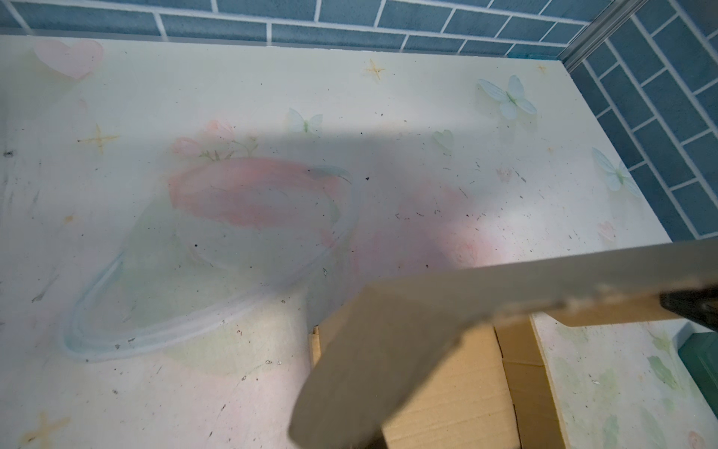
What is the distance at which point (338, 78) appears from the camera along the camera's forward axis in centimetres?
34.2

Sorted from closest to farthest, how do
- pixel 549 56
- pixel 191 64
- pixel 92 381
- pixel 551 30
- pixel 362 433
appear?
pixel 362 433
pixel 92 381
pixel 191 64
pixel 551 30
pixel 549 56

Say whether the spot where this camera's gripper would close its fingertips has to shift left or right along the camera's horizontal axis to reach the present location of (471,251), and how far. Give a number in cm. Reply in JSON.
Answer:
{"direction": "right", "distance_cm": 15.3}

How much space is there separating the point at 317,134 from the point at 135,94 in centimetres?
18.7

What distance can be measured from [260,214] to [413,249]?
171 mm

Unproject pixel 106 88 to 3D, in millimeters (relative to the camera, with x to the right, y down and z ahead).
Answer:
(-242, -147, 251)

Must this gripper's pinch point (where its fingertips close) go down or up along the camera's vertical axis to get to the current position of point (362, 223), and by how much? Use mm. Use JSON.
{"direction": "up", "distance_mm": 73}

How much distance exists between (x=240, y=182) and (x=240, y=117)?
7.8cm

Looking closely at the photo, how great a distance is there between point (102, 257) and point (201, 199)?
86 millimetres

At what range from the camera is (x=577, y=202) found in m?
0.40

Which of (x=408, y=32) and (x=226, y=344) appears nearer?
(x=226, y=344)

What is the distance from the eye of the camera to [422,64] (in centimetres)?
40.1

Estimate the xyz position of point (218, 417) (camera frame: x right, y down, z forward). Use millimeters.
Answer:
(-102, 125, 196)

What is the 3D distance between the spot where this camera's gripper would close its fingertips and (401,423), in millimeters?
132

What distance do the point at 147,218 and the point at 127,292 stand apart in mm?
62

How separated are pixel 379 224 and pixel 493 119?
0.29 meters

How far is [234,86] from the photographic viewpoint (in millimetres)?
293

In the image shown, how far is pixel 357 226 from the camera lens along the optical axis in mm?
280

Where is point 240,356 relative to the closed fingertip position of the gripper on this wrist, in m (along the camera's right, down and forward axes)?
(-0.091, 0.036, 0.118)

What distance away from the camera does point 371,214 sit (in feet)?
0.95

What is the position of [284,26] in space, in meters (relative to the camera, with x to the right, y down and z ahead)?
(-0.089, -0.280, 0.345)

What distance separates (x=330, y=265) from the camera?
25.8 centimetres

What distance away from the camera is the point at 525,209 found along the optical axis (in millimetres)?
364

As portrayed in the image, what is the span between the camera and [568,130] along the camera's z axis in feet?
1.51

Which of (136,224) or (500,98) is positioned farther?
(500,98)

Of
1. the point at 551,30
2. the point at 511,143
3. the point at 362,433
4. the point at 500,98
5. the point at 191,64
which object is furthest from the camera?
the point at 551,30
